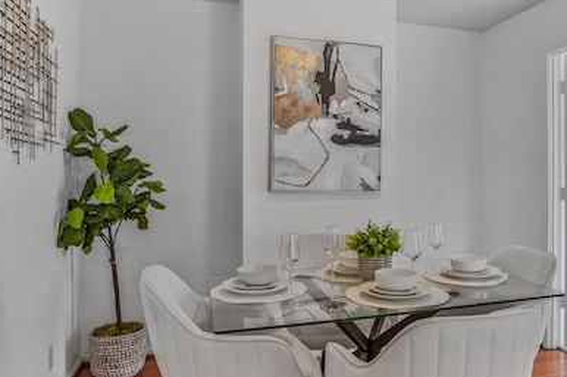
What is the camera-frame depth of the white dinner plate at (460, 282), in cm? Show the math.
Opposite edges: (426, 278), (508, 279)
Physical size across the view: about 36.3 cm
Size in pixels = sqrt((508 - 426)^2 + (279 - 278)^2) = 82 px
Focal length: about 480 px
Depth = focal length * physical size / size in pixels = 480 * 36.3 / 82 = 212.5 cm
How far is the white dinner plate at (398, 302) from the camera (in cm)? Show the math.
Opposite edges: (345, 293), (449, 299)
Physical size across the view: about 39.4 cm
Size in pixels = sqrt((449 - 345)^2 + (299 - 293)^2) = 104 px
Depth = focal length * physical size / size in pixels = 480 * 39.4 / 104 = 181.8 cm
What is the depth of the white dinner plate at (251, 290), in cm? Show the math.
Opposite edges: (221, 284), (288, 288)
Physical size across the view: about 26.9 cm
Size in pixels = sqrt((288 - 221)^2 + (288 - 284)^2) = 67 px
Depth = focal length * physical size / size in pixels = 480 * 26.9 / 67 = 192.7 cm
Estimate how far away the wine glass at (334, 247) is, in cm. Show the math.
Opposite edges: (333, 225), (333, 274)
Physical size across the view: about 22.5 cm
Size in pixels = 274 - 225 = 49 px
Depth = focal length * physical size / size in pixels = 480 * 22.5 / 49 = 220.4 cm
